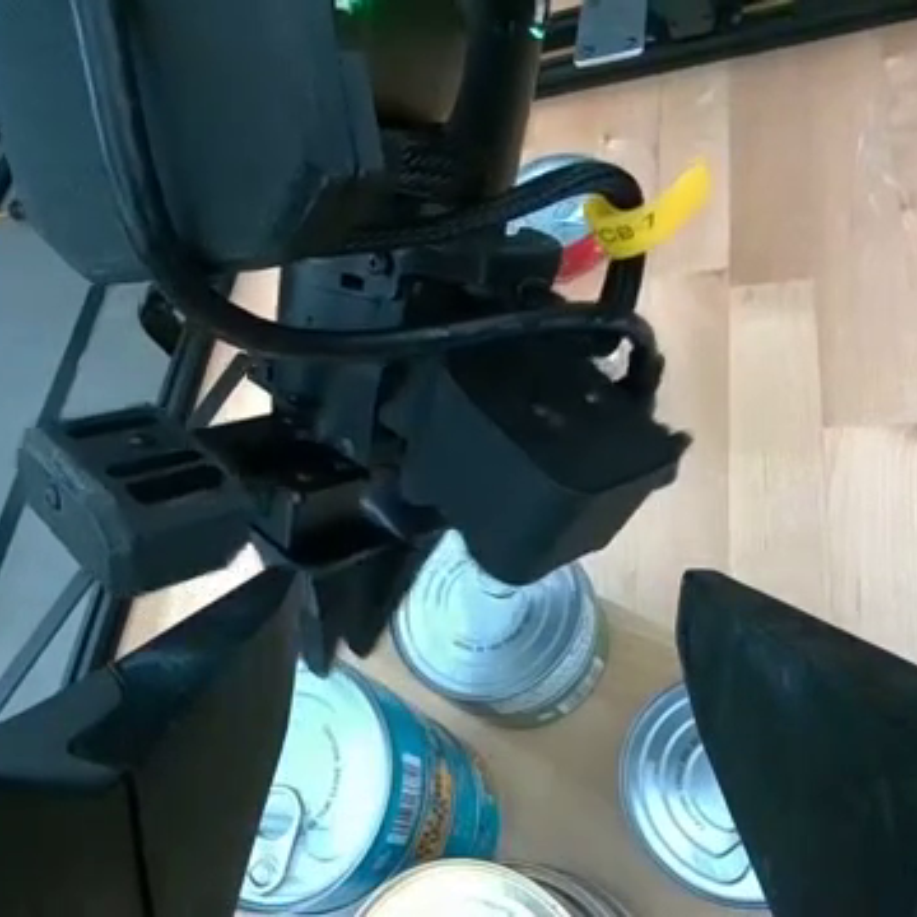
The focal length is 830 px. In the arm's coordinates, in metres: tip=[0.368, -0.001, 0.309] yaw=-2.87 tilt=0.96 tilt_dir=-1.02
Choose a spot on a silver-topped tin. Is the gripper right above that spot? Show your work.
Silver-topped tin: at (678, 816)
Spot straight below the gripper: (699, 846)
Offset right in the picture: about -0.006 m
Offset up in the picture: about 0.011 m
Picture right, in the arm's axes = (cos(yaw), sin(yaw)) = (cos(-2.87), sin(-2.87)) = (-0.963, -0.268)
Picture up, in the arm's axes = (-sin(yaw), cos(yaw)) = (0.268, -0.963)
Move = offset right * picture right + offset up * picture up = -0.006 * (-0.963, -0.268) + 0.011 * (0.268, -0.963) = (0.009, -0.009) m
Goal = tip + move = (0.368, -0.001) + (0.009, -0.009) = (0.377, -0.010) m
Length of the move = sqrt(0.009^2 + (-0.009)^2) = 0.013 m
Lined up (within 0.02 m)? 0.013 < 0.02, so yes
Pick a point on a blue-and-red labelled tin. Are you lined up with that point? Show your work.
Blue-and-red labelled tin: at (378, 806)
Spot straight below the gripper: (699, 846)
Offset right in the picture: about -0.089 m
Offset up in the picture: about 0.006 m
Picture right, in the arm's axes = (cos(yaw), sin(yaw)) = (cos(-2.87), sin(-2.87)) = (-0.963, -0.268)
Picture up, in the arm's axes = (-sin(yaw), cos(yaw)) = (0.268, -0.963)
Move = offset right * picture right + offset up * picture up = -0.089 * (-0.963, -0.268) + 0.006 * (0.268, -0.963) = (0.087, 0.018) m
Goal = tip + move = (0.368, -0.001) + (0.087, 0.018) = (0.455, 0.017) m
Length of the move = sqrt(0.087^2 + 0.018^2) = 0.089 m
Lined up (within 0.02 m)? 0.089 >= 0.02, so no
